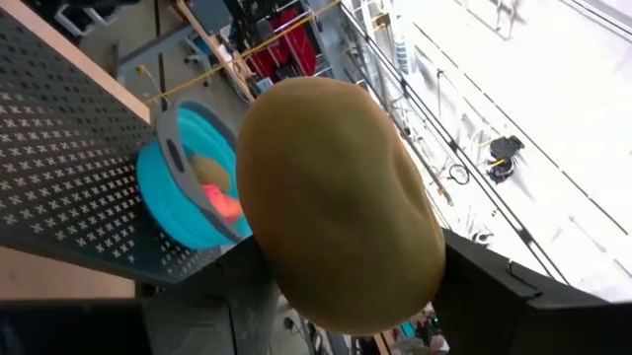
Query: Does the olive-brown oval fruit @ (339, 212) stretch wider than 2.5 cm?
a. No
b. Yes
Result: b
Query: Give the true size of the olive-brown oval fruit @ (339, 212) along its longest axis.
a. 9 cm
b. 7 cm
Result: b
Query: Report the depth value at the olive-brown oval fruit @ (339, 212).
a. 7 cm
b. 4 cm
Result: a
